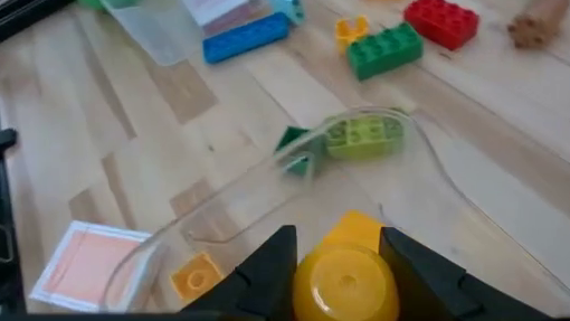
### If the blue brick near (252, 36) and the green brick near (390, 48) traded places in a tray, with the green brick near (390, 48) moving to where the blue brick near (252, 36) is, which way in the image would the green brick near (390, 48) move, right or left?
left

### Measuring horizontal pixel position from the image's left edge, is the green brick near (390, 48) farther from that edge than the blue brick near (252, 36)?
yes

